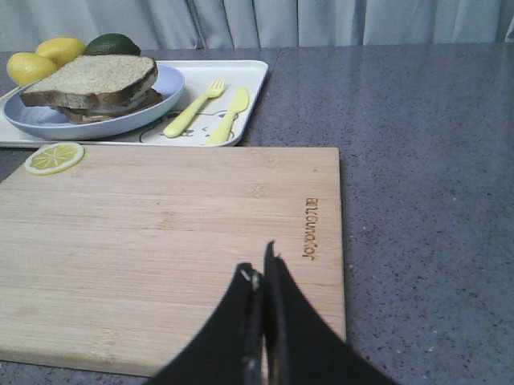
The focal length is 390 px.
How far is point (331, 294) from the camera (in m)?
0.257
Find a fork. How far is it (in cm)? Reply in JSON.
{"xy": [177, 126], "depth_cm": 47.7}
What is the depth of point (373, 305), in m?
0.267
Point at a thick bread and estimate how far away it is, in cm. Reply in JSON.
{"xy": [100, 80], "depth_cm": 47.1}
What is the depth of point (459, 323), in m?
0.252
